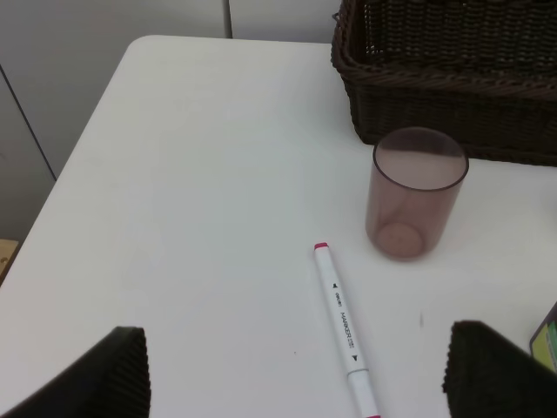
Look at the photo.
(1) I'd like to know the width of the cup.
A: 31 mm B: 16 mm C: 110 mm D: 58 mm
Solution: D
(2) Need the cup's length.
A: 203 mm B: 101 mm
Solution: B
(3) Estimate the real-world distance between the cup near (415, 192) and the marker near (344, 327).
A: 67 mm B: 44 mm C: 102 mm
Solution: C
